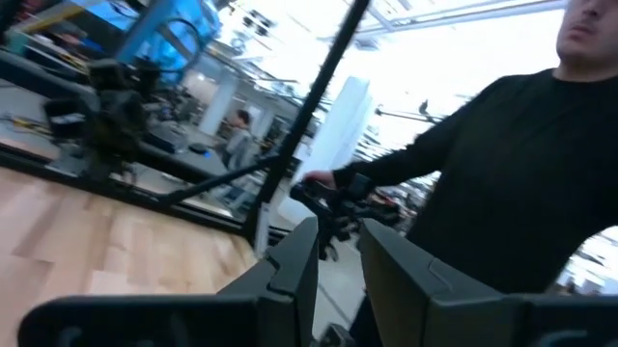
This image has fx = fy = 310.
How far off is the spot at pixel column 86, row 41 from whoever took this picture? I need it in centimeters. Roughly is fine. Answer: about 88cm
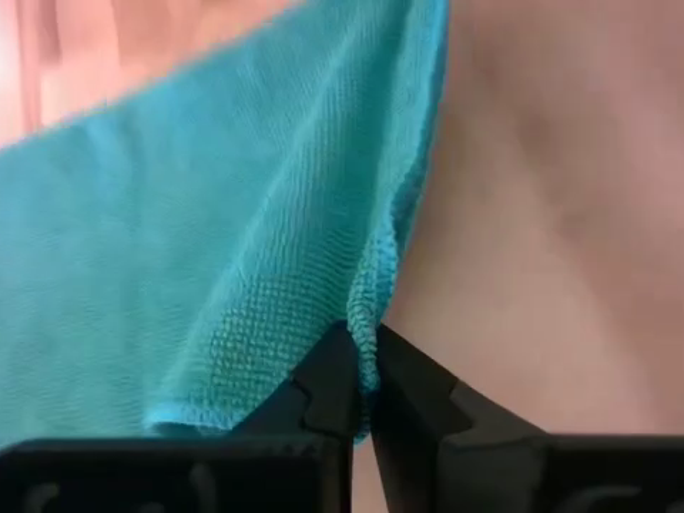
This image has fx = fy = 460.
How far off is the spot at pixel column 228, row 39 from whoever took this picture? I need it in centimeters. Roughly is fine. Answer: about 19cm
